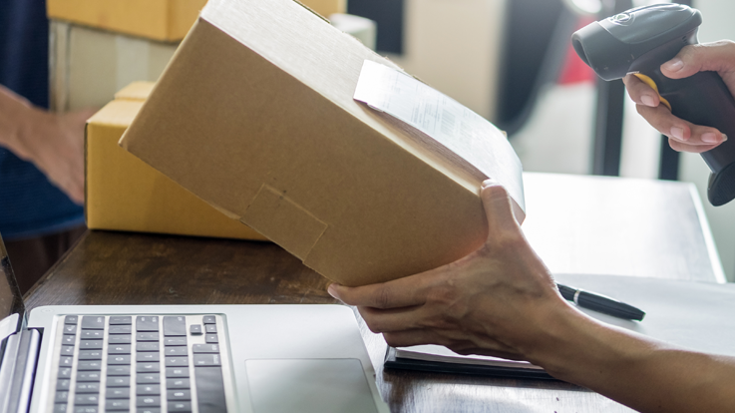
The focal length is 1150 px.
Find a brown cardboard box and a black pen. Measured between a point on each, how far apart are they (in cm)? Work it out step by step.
Brown cardboard box: pixel (303, 143), depth ≈ 83.4 cm
Black pen: pixel (600, 303), depth ≈ 104.1 cm
Difference across the image ≈ 28.9 cm
Depth difference = 104.1 - 83.4 = 20.7 cm
Total distance = √(difference across the image² + depth difference²) = √(28.9² + 20.7²) = 35.5 cm
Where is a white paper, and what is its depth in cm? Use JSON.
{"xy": [443, 124], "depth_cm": 91.0}
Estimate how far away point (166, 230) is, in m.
1.21
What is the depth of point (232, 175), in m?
0.85
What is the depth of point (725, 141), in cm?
108.1
